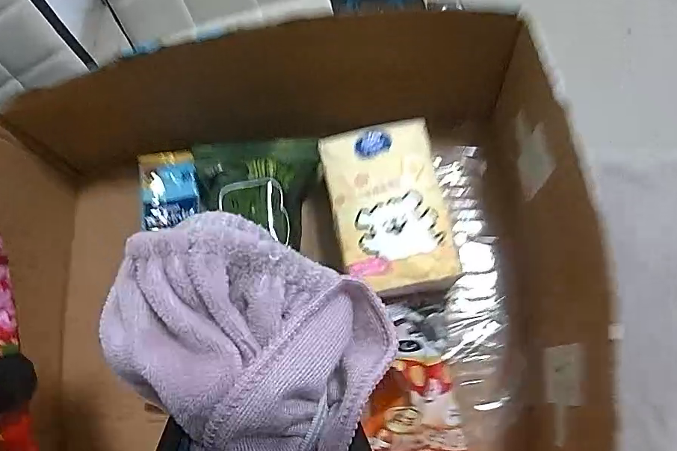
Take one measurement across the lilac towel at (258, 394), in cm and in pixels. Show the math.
Real size ≈ 5.0 cm
Endpoints: (183, 429), (393, 333)
Apparent size = √((393 - 183)² + (429 - 333)²) = 231 px
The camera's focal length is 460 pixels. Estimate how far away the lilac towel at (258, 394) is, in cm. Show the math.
Distance from the camera = focal length · real size / apparent size = 460 · 5.0 / 231 = 10.0 cm
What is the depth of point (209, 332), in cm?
9.4
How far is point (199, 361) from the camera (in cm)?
9.3
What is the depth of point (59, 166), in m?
0.31
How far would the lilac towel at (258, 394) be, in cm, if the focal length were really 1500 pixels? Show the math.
Distance from the camera = focal length · real size / apparent size = 1500 · 5.0 / 231 = 32.5 cm
